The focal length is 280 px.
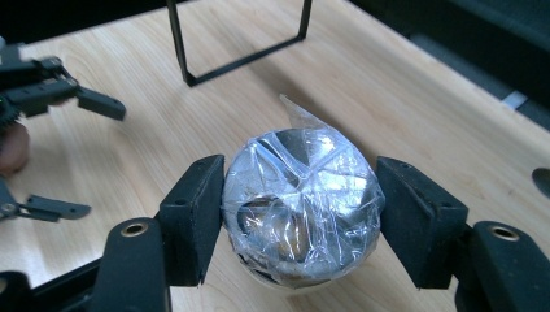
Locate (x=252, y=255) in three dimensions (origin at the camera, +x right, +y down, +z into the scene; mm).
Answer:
(-6, 27, 76)

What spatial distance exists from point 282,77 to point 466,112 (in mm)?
255

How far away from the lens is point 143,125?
31.8 centimetres

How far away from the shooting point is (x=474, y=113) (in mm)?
379

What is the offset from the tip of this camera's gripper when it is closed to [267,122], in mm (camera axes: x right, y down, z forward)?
(-16, -49, 225)

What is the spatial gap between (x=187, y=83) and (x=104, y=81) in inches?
4.06

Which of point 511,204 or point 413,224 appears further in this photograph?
point 511,204

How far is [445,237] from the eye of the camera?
0.07 metres

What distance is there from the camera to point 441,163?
327 mm

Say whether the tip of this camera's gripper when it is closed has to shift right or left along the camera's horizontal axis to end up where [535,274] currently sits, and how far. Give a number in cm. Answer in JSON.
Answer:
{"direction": "right", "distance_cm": 4.0}

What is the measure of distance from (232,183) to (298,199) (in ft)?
0.07

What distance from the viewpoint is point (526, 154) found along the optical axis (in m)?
0.35

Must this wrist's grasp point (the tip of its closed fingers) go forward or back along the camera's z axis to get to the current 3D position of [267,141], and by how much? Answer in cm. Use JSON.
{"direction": "back", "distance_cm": 2.1}

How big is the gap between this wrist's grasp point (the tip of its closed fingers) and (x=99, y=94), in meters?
0.22

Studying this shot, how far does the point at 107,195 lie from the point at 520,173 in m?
0.46

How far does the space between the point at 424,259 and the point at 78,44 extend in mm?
476

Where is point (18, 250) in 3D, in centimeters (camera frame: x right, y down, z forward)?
(-21.7, 7.9, 23.8)

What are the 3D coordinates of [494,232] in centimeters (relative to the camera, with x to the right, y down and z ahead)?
(5.1, 1.7, 6.4)

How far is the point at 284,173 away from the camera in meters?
0.09

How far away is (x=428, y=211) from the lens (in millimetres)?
70

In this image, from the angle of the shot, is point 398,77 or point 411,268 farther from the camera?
point 398,77

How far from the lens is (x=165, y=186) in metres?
0.28

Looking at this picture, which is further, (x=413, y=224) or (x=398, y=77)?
(x=398, y=77)

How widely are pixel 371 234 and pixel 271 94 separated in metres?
0.31

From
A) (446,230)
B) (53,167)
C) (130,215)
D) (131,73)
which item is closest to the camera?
(446,230)

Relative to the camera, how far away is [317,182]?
0.08 m

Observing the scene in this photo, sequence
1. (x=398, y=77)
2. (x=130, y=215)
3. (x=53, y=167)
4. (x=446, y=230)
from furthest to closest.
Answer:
(x=398, y=77) > (x=53, y=167) > (x=130, y=215) > (x=446, y=230)
